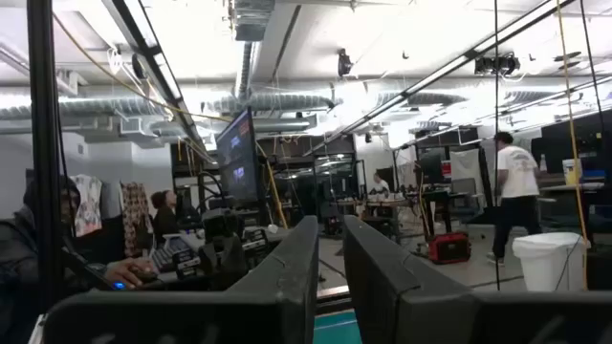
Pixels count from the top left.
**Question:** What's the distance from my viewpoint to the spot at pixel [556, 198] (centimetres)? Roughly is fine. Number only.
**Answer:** 328

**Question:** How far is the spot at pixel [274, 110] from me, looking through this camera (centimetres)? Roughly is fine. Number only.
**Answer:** 472

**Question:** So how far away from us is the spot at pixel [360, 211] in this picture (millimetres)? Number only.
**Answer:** 5211

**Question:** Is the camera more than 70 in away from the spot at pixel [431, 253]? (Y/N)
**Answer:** Y

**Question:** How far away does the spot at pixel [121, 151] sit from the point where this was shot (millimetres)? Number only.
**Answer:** 4756

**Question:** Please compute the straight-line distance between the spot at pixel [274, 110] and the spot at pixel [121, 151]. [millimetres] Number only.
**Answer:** 2444

